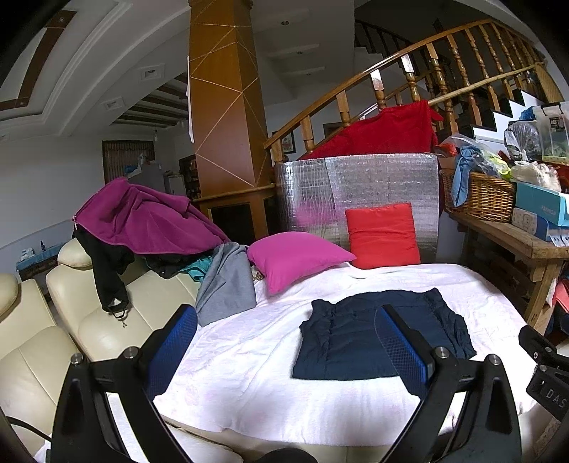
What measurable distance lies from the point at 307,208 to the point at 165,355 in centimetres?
134.6

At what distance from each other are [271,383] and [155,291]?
543 mm

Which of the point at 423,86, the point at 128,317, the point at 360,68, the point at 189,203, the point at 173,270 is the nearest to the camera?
the point at 128,317

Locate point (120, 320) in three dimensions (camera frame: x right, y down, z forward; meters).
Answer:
(-0.529, 0.246, 0.526)

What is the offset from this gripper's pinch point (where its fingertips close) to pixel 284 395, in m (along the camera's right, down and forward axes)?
(0.000, 0.334, 0.308)

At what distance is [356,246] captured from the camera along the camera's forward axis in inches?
46.15

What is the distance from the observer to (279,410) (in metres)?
0.397

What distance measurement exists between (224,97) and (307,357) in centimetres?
134.9

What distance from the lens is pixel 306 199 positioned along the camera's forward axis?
1357 millimetres

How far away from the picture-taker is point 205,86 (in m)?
1.052

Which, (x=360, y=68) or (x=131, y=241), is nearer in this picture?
(x=131, y=241)

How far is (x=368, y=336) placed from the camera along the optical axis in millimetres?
505

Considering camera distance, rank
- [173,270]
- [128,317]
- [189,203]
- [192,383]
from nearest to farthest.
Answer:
1. [192,383]
2. [128,317]
3. [173,270]
4. [189,203]

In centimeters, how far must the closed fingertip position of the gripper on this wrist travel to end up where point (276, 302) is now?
80.8

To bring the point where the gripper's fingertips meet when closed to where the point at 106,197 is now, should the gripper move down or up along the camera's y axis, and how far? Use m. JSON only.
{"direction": "up", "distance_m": 0.205}

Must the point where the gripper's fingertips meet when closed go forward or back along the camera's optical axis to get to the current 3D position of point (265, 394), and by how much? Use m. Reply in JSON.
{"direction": "forward", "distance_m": 0.316}

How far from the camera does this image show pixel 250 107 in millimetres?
1125

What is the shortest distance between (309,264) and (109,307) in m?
0.773

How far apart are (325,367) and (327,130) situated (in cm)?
432.9

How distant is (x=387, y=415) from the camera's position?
0.328 metres

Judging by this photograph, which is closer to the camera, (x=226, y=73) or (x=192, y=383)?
(x=192, y=383)

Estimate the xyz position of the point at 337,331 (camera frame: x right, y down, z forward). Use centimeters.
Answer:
(14.9, 24.5, 56.5)

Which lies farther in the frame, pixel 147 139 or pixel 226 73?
pixel 147 139

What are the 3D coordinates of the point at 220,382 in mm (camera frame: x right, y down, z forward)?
(-176, 381, 496)

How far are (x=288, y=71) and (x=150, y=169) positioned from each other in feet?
11.002

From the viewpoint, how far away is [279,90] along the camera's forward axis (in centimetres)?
370.9

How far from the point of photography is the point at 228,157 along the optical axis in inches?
46.17
